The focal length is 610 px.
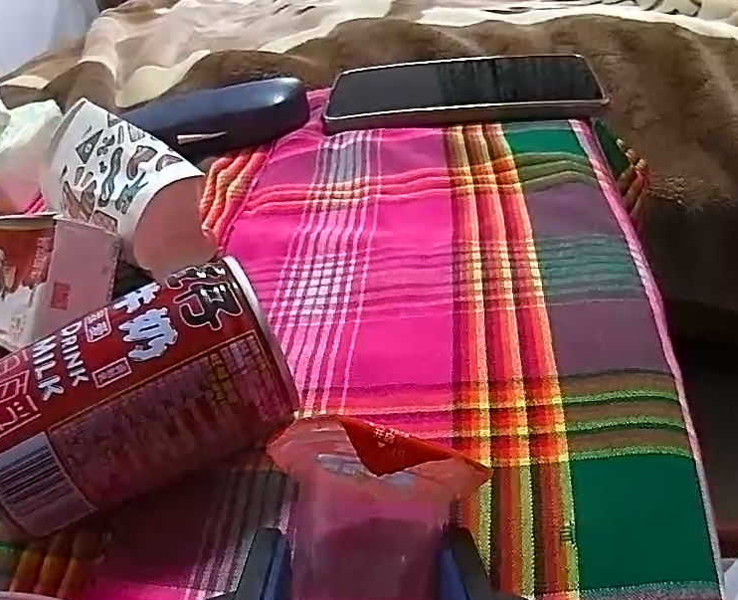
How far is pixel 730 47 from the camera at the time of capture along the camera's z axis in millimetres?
488

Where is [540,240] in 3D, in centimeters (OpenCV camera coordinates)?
(6.4, -2.3, 22.3)

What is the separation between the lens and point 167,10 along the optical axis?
3.679ft

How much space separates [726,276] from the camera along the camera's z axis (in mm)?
471

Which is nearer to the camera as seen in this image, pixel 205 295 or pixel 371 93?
pixel 205 295

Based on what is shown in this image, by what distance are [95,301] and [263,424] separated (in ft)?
0.315

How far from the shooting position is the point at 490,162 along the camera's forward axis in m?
0.273

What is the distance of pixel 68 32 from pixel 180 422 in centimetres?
239.4

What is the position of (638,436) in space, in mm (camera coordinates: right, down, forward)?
(72, 34, 149)

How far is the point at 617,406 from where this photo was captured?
15.8 cm

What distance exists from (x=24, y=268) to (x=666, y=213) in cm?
45.8

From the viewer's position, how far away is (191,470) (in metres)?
0.151

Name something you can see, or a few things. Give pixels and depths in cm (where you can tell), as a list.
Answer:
- dark glasses case [220,115]
- clear plastic cup [358,554]
- phone [463,91]: 33.0 cm
- brown blanket [716,65]: 47.8 cm

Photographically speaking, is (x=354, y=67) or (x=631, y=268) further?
(x=354, y=67)

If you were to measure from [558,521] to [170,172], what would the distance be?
7.00 inches

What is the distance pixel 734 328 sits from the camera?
49.8 centimetres

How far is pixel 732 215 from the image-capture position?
45.1 centimetres

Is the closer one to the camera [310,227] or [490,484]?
[490,484]
